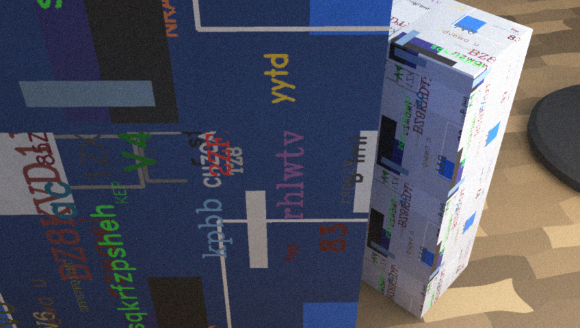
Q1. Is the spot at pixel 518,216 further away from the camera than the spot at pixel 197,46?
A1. yes

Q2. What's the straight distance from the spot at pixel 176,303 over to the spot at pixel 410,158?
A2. approx. 14.5 cm

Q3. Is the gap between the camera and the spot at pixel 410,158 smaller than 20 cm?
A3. no

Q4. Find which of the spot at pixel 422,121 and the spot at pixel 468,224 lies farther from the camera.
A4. the spot at pixel 468,224

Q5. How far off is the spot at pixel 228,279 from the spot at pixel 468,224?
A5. approx. 17.2 cm

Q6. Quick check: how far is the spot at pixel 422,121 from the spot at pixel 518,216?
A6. approx. 20.0 cm

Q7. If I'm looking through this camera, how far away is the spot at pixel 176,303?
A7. approx. 32.9 cm

